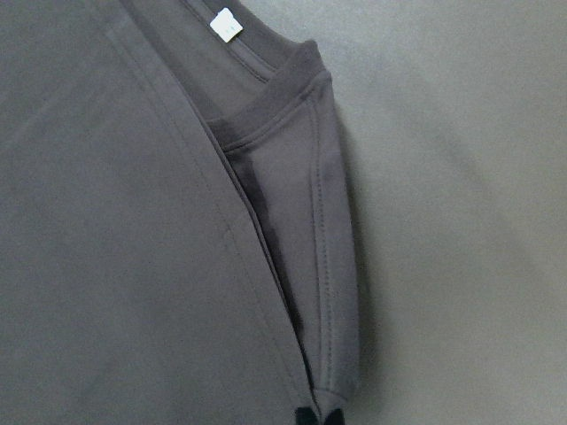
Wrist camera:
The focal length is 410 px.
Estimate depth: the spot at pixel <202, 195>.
I'd estimate 0.232 m.
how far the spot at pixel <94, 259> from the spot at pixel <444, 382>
Close to 0.207 m.
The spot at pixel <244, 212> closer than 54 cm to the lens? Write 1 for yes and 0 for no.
1
